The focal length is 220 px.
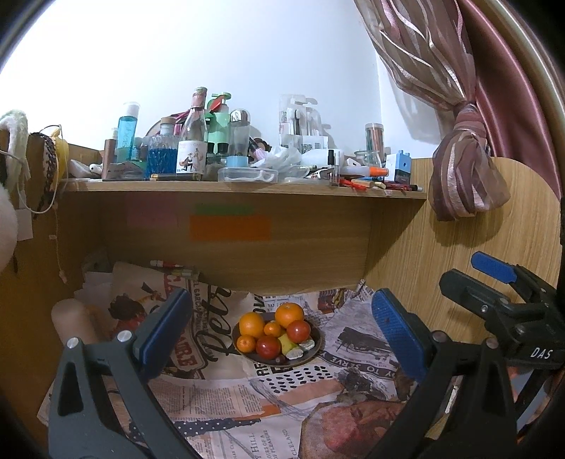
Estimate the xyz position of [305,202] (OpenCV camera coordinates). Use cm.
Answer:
(6.2, -6.8, 57.6)

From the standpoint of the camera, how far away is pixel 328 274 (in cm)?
63.7

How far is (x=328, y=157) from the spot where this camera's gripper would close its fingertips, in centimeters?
28.4

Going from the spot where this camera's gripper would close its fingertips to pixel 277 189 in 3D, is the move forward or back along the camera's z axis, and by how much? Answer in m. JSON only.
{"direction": "forward", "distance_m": 0.198}

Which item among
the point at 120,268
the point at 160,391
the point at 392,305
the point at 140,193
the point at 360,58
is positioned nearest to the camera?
the point at 392,305

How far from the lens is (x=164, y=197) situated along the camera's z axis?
1.562 feet

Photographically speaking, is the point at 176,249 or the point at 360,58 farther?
the point at 360,58

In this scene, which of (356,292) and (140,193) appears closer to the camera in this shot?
(140,193)

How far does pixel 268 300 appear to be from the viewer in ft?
1.934

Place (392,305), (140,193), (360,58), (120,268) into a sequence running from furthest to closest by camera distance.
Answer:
(360,58)
(140,193)
(120,268)
(392,305)

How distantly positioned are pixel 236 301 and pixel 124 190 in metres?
0.371

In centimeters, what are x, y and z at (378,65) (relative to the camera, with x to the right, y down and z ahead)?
(34.4, -58.2, 56.2)

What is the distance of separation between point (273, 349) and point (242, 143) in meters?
0.407

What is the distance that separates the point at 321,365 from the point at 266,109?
619 millimetres

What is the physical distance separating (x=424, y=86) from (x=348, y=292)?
2.022 feet

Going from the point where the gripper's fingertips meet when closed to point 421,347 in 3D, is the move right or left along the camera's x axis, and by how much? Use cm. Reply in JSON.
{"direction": "right", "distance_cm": 5.2}

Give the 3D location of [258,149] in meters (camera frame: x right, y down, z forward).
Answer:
(-0.049, -0.158, 0.421)

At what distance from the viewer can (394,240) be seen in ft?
1.742

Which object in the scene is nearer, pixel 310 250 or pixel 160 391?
pixel 160 391

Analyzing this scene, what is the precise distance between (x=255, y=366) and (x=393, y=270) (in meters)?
0.423

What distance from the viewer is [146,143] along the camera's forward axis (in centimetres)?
38.6

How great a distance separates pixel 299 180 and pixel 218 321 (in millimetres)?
374

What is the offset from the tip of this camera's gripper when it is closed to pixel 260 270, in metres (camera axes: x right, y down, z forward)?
(-0.060, 0.080, 0.447)

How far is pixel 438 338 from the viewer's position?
2.43 inches

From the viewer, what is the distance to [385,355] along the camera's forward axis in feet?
1.198

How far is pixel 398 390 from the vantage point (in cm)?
26.0

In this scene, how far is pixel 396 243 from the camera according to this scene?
0.523 m
